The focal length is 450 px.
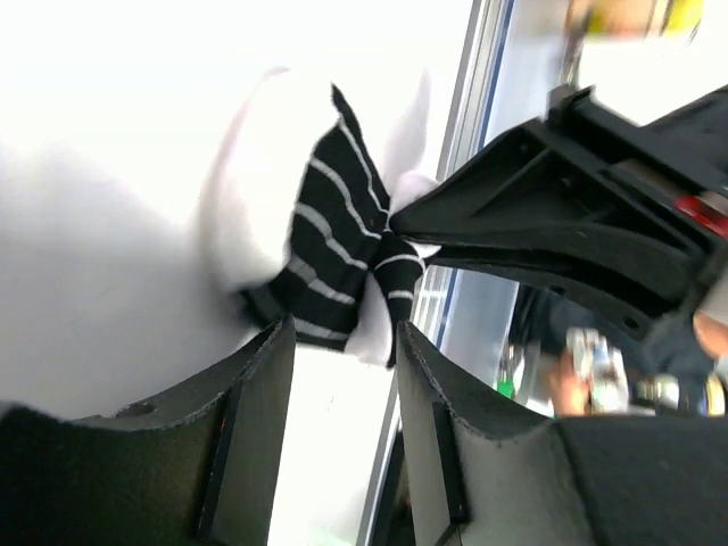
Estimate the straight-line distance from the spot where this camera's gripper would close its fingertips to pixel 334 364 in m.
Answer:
0.072

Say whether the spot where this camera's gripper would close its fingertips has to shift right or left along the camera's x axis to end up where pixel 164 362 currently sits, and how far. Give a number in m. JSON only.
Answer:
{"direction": "left", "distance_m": 0.048}

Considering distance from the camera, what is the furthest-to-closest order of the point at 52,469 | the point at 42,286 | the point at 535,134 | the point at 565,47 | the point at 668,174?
the point at 565,47 > the point at 535,134 > the point at 668,174 > the point at 42,286 > the point at 52,469

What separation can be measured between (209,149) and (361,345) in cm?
10.3

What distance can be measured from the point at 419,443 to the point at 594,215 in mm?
132

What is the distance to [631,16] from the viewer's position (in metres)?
0.627

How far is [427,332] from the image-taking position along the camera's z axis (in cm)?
33.8

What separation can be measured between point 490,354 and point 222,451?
0.623 m

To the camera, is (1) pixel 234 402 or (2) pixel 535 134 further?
(2) pixel 535 134

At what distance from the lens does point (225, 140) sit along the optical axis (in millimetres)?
125

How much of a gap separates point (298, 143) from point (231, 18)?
0.038 meters

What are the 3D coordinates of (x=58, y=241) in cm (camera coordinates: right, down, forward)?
(-6.2, -0.7, 9.0)

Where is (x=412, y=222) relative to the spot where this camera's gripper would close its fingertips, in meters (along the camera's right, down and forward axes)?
(0.029, -0.042, 0.055)

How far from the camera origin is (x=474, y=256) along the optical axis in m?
0.208

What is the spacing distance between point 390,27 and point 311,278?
0.119 metres

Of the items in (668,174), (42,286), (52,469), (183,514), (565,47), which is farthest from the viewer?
(565,47)

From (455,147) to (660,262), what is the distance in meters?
0.184

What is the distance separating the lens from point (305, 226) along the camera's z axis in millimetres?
157

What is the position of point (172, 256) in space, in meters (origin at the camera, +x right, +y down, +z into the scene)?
(-0.050, -0.005, 0.116)

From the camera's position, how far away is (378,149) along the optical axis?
211mm

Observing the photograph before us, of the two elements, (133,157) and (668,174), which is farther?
(668,174)

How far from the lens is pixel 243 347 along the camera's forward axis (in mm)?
114

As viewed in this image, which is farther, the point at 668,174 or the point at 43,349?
the point at 668,174

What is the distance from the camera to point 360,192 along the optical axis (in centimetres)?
18.9

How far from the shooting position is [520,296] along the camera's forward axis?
1037 millimetres

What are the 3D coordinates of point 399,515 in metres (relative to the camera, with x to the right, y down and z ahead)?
(0.028, 0.182, 0.336)

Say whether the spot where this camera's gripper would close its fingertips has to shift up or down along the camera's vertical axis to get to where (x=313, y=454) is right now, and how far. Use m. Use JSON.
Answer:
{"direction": "down", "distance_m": 0.068}
